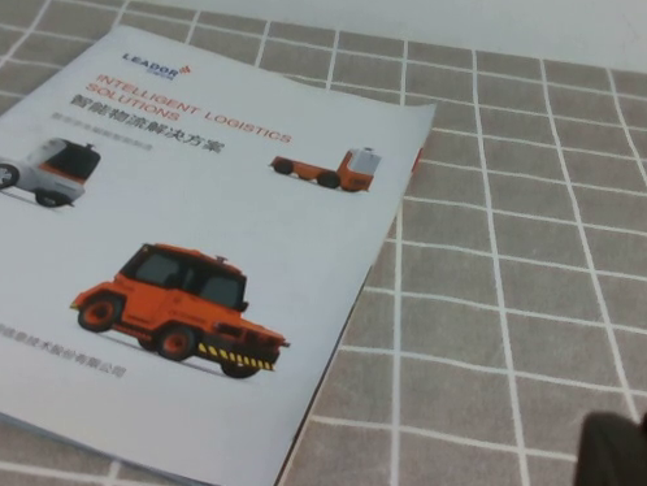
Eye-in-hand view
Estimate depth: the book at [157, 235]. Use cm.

In this image, the depth of the book at [157, 235] is roughly 36.9cm.

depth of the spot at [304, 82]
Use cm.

From the lens, the spot at [304, 82] is about 51.1cm away.

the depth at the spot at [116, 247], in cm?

The distance from the camera to the spot at [116, 247] is 35.9cm.

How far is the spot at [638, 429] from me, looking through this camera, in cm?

The distance between the camera and the spot at [638, 429] comes out to 10.7cm.

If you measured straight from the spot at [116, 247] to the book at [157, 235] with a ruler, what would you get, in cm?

The distance of the spot at [116, 247] from the book at [157, 235] is about 2.0cm.

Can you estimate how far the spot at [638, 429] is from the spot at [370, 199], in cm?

The spot at [370, 199] and the spot at [638, 429] are 31.5cm apart.

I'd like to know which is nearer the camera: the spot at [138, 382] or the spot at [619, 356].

Weighing the spot at [138, 382] against the spot at [619, 356] for camera distance, the nearer is the spot at [138, 382].

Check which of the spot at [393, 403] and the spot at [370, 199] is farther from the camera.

As for the spot at [393, 403] and the spot at [370, 199], the farther away is the spot at [370, 199].

